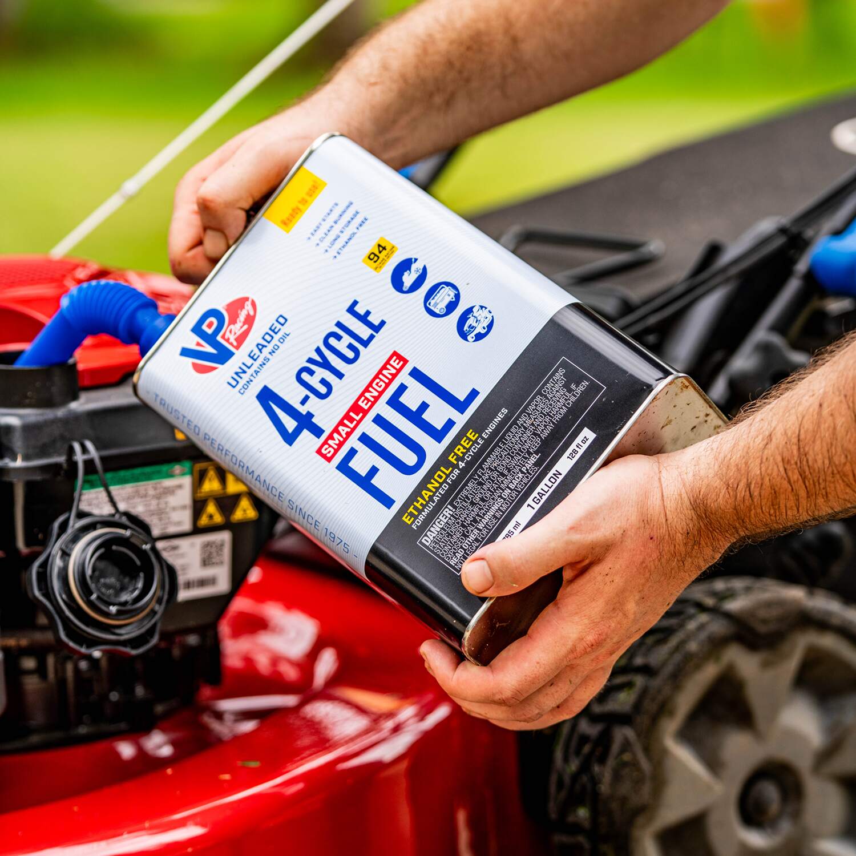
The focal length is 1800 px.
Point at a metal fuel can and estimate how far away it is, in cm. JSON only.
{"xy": [404, 387], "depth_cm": 93.2}
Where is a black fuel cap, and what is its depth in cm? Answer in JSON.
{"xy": [103, 584], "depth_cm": 96.3}
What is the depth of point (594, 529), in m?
0.883
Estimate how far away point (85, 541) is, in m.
0.959
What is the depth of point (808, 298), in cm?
127.4
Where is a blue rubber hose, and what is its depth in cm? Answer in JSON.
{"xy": [95, 320], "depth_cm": 99.5}
